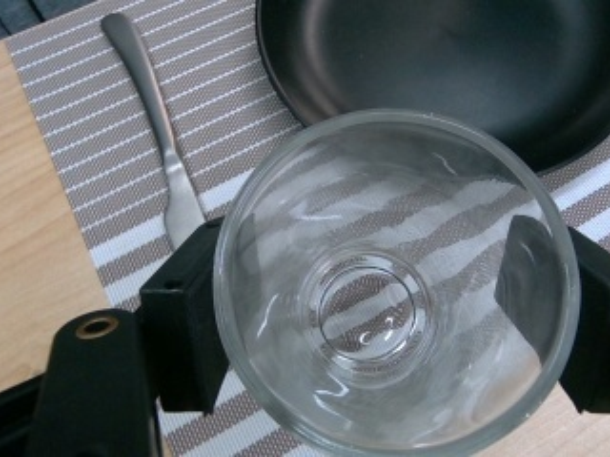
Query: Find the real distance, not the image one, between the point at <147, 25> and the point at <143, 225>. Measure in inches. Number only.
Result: 5.1
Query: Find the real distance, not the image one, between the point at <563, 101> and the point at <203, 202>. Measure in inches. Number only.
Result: 7.9
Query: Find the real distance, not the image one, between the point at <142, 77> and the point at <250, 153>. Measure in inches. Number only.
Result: 3.2
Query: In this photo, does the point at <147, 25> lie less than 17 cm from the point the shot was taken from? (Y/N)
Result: N
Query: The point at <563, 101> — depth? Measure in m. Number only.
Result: 0.210
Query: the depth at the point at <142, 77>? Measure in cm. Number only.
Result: 24.8
